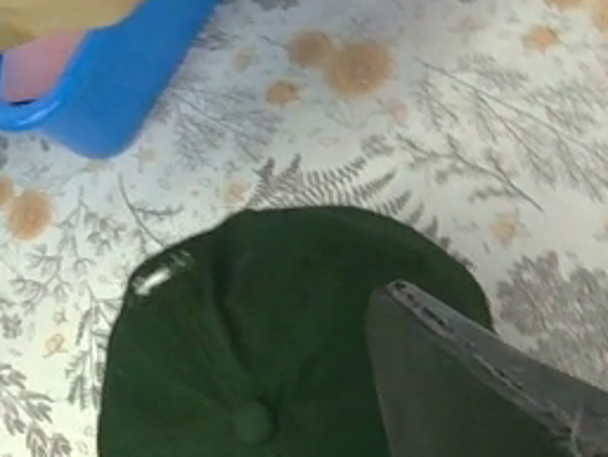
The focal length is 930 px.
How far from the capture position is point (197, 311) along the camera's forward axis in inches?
13.67

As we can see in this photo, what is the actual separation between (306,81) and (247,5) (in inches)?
3.47

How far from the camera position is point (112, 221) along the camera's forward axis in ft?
2.17

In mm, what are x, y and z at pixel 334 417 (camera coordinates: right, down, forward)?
(9, 63, 321)

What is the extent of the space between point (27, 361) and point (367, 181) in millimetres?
266

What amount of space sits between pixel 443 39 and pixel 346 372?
0.37 m

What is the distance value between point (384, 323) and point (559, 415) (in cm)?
5.4

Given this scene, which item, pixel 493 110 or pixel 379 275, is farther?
pixel 493 110

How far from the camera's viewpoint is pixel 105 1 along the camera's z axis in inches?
13.06

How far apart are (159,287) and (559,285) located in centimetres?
27.7

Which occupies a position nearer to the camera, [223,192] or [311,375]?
[311,375]

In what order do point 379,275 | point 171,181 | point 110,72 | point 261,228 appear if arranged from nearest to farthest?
point 379,275 → point 261,228 → point 110,72 → point 171,181

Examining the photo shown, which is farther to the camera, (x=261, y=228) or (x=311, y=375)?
(x=261, y=228)

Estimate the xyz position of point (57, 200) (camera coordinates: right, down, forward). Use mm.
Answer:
(-185, -21, 682)

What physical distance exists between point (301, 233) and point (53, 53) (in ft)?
1.30

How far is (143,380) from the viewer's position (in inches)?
13.75

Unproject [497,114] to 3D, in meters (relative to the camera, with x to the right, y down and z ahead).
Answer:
(0.120, -0.072, 0.608)

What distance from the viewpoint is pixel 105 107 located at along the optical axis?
24.32 inches

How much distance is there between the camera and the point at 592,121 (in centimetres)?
58.9

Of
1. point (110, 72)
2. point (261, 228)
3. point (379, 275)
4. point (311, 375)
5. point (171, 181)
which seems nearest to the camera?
point (311, 375)

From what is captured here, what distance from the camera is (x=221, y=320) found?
0.34 m

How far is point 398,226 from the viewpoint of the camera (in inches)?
15.40

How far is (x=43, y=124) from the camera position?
55.9 centimetres
